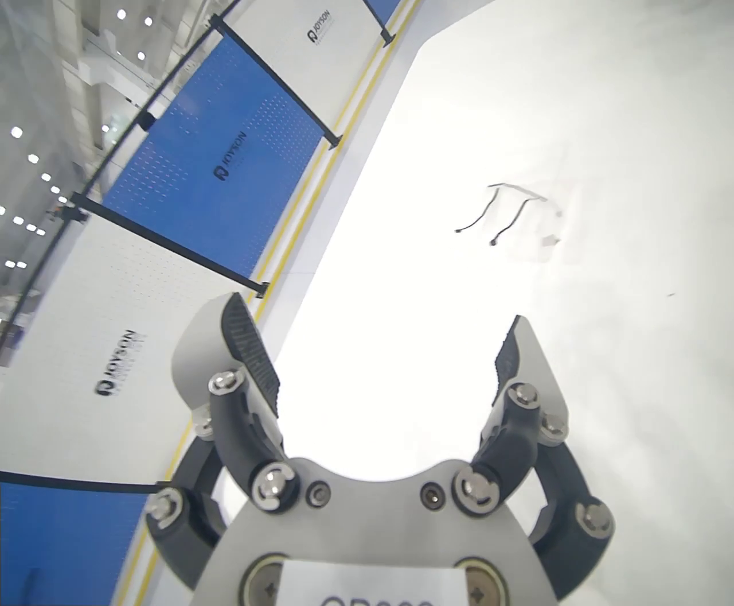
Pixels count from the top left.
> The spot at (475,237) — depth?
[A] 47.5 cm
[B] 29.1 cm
B
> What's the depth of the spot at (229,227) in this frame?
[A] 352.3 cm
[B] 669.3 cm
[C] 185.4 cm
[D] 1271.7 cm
C
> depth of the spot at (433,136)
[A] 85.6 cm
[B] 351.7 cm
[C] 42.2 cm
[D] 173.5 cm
C
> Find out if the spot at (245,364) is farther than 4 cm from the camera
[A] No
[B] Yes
B
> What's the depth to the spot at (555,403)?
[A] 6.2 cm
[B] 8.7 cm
B
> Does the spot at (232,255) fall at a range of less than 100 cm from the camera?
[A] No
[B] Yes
A
